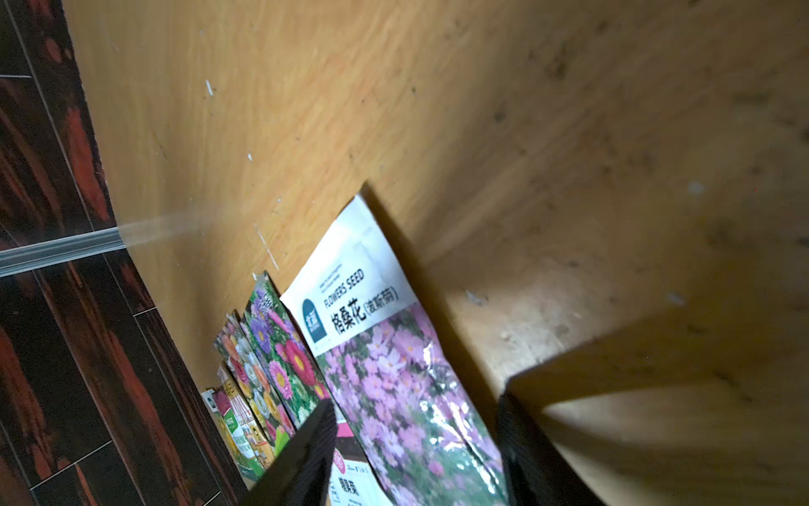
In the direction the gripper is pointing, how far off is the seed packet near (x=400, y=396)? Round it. ~2cm
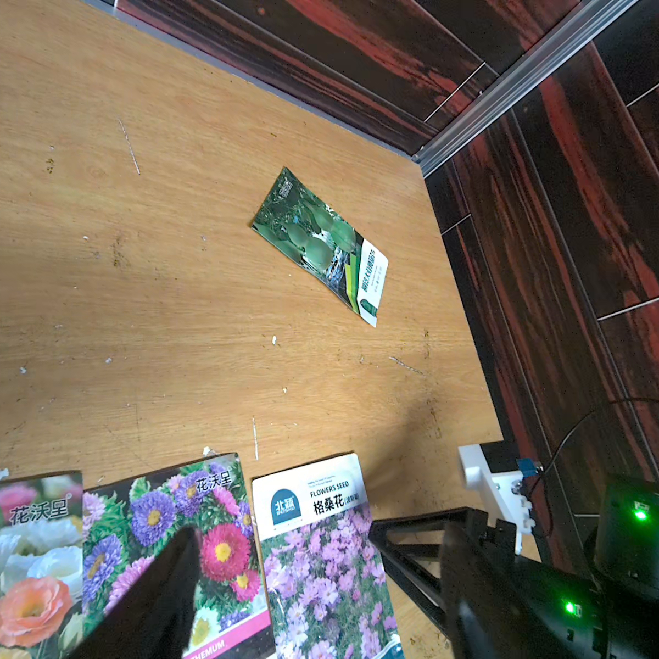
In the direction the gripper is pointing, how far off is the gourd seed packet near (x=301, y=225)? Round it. ~36cm
